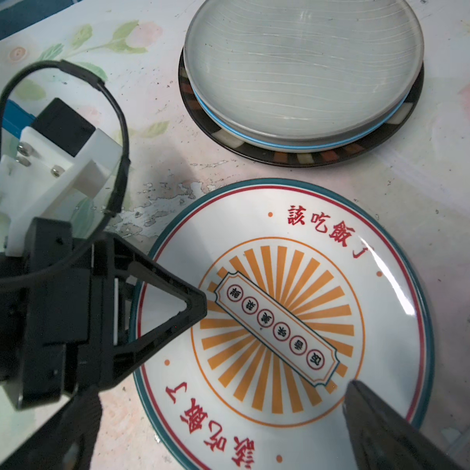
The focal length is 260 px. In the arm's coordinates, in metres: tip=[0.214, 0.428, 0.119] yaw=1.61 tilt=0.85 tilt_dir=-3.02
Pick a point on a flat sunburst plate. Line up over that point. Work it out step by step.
Flat sunburst plate: at (275, 325)
Going straight down, the gripper lands at: (228, 378)
Offset right in the picture ≈ 0.036 m
Offset up in the picture ≈ 0.034 m
Picture right, in the arm's axes = (cos(yaw), sin(yaw)) = (cos(1.61), sin(1.61)) = (-0.039, 0.999)
Picture up, in the arm's axes = (-sin(yaw), cos(yaw)) = (-0.999, -0.039)
Move = offset right * picture right + offset up * picture up = 0.036 * (-0.039, 0.999) + 0.034 * (-0.999, -0.039) = (-0.035, 0.035) m
Target = tip + move = (0.214, 0.428) + (-0.035, 0.035) = (0.179, 0.463) m
Length of the move = sqrt((-0.035)^2 + 0.035^2) = 0.049 m
Already lined up (within 0.02 m)? 0.049 >= 0.02, so no
